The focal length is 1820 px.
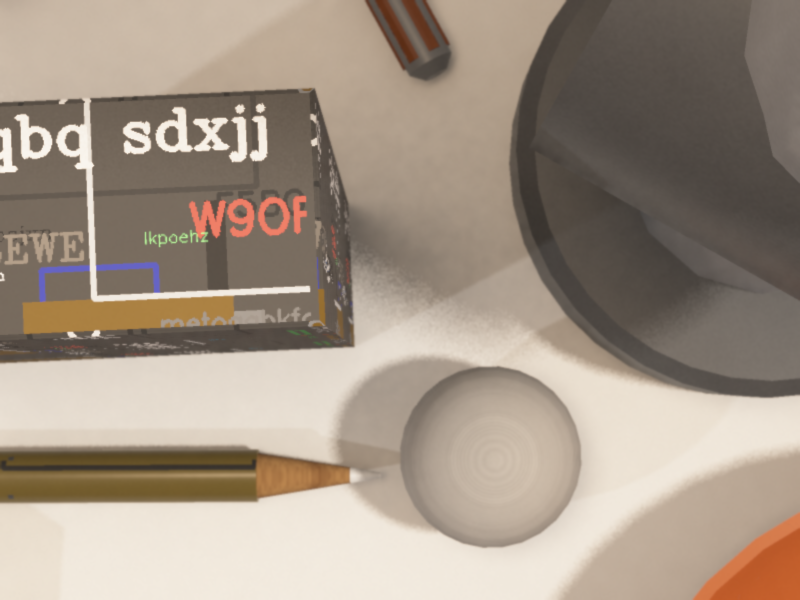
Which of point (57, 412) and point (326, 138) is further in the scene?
point (57, 412)

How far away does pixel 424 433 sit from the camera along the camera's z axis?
417 millimetres

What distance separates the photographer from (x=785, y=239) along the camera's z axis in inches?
11.19

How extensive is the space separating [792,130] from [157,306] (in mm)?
96

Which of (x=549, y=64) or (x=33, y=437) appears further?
(x=33, y=437)

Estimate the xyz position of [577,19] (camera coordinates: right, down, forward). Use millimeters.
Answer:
(41, -65, 421)

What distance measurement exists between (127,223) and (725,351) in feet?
0.612

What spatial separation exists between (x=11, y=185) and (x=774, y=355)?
0.677ft

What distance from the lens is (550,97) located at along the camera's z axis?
0.420m

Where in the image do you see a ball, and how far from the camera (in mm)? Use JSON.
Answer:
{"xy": [490, 456], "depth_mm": 408}

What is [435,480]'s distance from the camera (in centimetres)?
41.3

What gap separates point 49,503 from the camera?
45.1 cm

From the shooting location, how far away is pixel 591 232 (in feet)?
1.373

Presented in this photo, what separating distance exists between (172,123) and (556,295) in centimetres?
18.3

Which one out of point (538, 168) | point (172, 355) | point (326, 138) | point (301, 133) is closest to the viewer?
point (301, 133)

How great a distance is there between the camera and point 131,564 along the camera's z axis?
450mm

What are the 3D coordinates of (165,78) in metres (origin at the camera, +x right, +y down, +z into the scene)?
(-0.059, -0.055, 0.455)

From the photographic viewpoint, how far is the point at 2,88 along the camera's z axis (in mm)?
455
